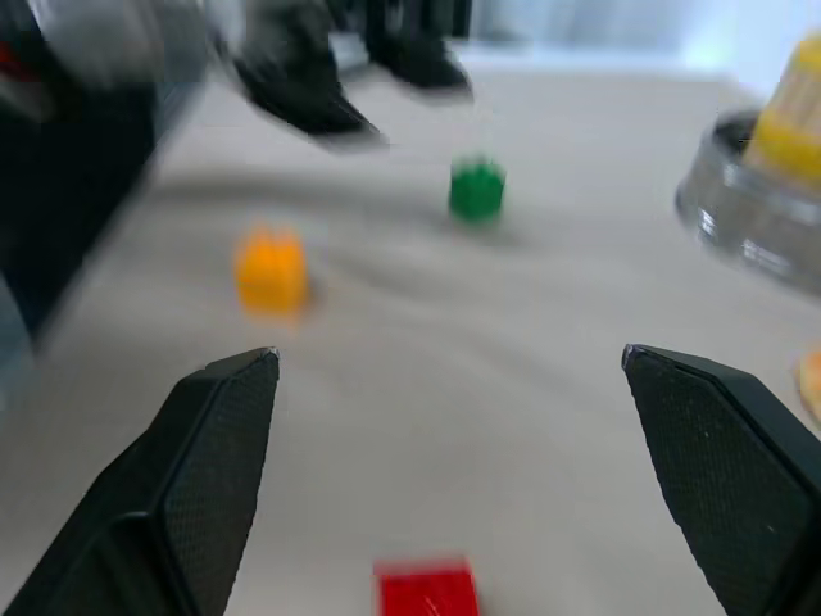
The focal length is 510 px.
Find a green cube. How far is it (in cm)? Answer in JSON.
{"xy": [477, 180], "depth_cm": 37.2}
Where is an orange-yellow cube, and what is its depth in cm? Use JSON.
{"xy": [272, 270], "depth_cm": 28.0}
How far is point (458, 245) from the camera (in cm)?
35.5
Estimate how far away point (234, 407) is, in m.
0.077
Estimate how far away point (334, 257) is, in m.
0.337
